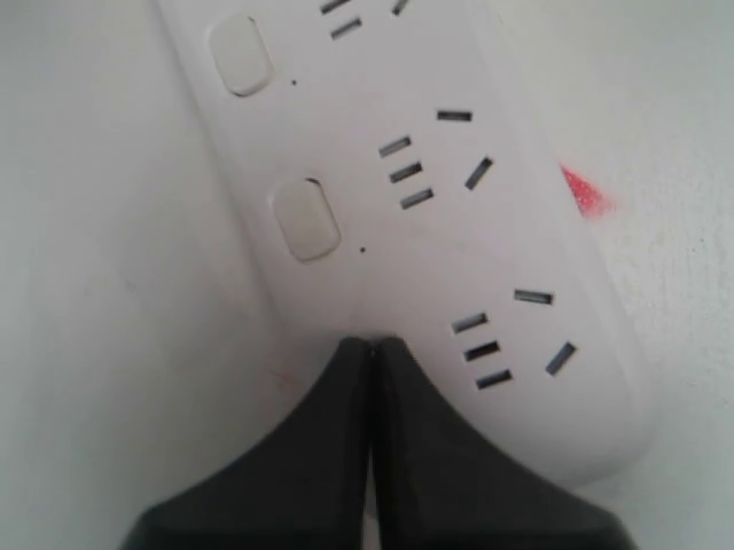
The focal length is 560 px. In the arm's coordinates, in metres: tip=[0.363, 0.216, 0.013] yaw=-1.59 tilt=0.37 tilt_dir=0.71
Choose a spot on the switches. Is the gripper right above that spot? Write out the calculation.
Switches: at (306, 219)
Going straight down, the gripper lands at: (394, 374)
Gap right in the image ≈ -0.021 m
Gap up in the image ≈ 0.039 m
Image right, in the arm's axes = (cos(yaw), sin(yaw)) = (cos(-1.59), sin(-1.59)) = (-0.019, -1.000)
Image up, in the arm's axes = (-sin(yaw), cos(yaw)) = (1.000, -0.019)
Move = gap right × image right + gap up × image up = -0.021 × (-0.019, -1.000) + 0.039 × (1.000, -0.019) = (0.039, 0.020) m
Target = tip + move = (0.363, 0.216) + (0.039, 0.020) = (0.402, 0.236) m
Length of the move = √(0.039² + 0.020²) = 0.044 m
Lined up (within 0.02 m)? 0.044 ≥ 0.02, so no
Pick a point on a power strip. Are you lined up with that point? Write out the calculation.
Power strip: at (459, 241)
Going straight down, the gripper lands at: (394, 374)
Gap right in the image ≈ 0.015 m
Gap up in the image ≈ 0.035 m
Image right, in the arm's axes = (cos(yaw), sin(yaw)) = (cos(-1.59), sin(-1.59)) = (-0.019, -1.000)
Image up, in the arm's axes = (-sin(yaw), cos(yaw)) = (1.000, -0.019)
Move = gap right × image right + gap up × image up = 0.015 × (-0.019, -1.000) + 0.035 × (1.000, -0.019) = (0.035, -0.016) m
Target = tip + move = (0.363, 0.216) + (0.035, -0.016) = (0.398, 0.200) m
Length of the move = √(0.035² + (-0.016)²) = 0.038 m
Lined up (within 0.02 m)? 0.038 ≥ 0.02, so no
